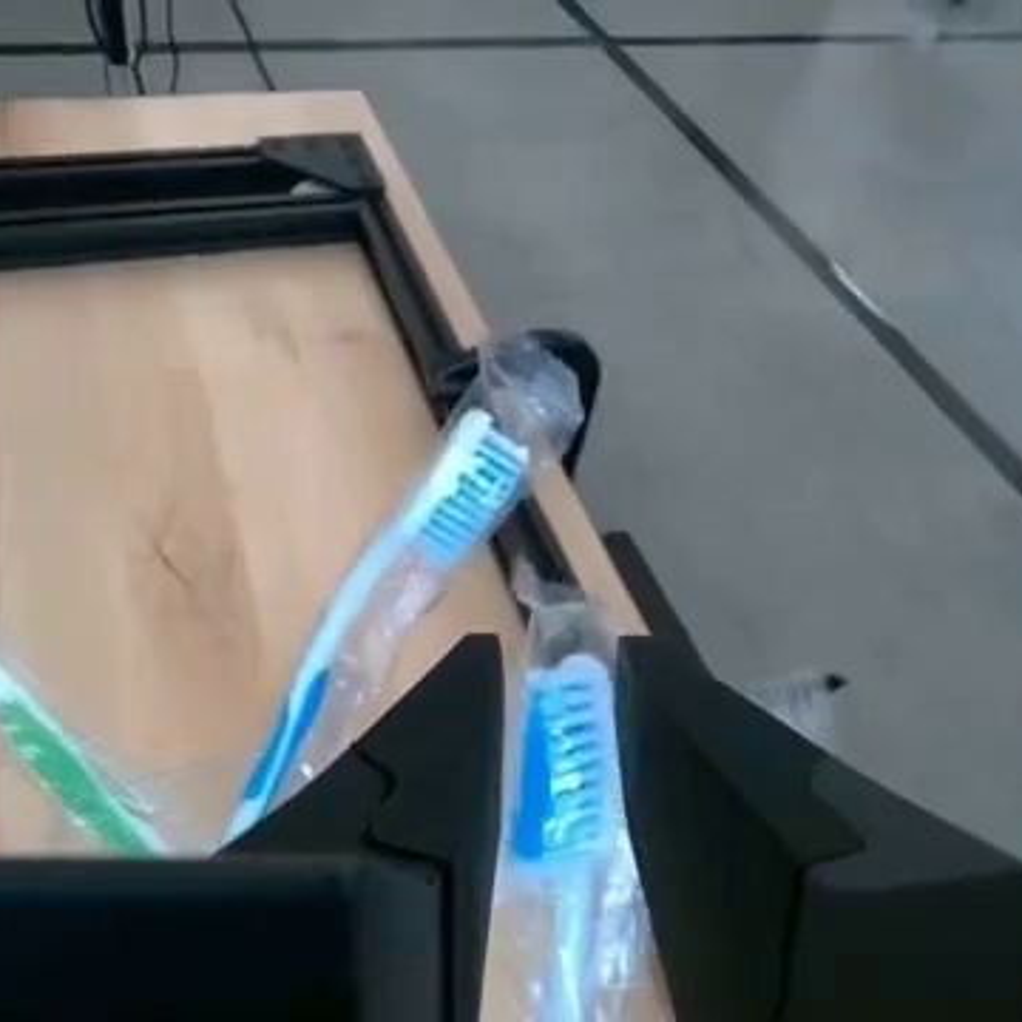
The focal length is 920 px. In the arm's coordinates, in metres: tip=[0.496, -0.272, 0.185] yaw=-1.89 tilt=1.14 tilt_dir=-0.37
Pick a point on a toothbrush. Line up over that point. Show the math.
Toothbrush: pixel (461, 498)
Where the gripper would land: below the picture
Offset right in the picture ≈ -0.008 m
Offset up in the picture ≈ 0.065 m
Picture right, in the arm's axes = (cos(yaw), sin(yaw)) = (cos(-1.89), sin(-1.89)) = (-0.314, -0.949)
Picture up, in the arm's axes = (-sin(yaw), cos(yaw)) = (0.949, -0.314)
Move = offset right × picture right + offset up × picture up = -0.008 × (-0.314, -0.949) + 0.065 × (0.949, -0.314) = (0.064, -0.013) m
Target = tip + move = (0.496, -0.272) + (0.064, -0.013) = (0.560, -0.285) m
Distance to move = √(0.064² + (-0.013)²) = 0.065 m
Lined up before the move (within 0.02 m)? 0.065 ≥ 0.02, so no
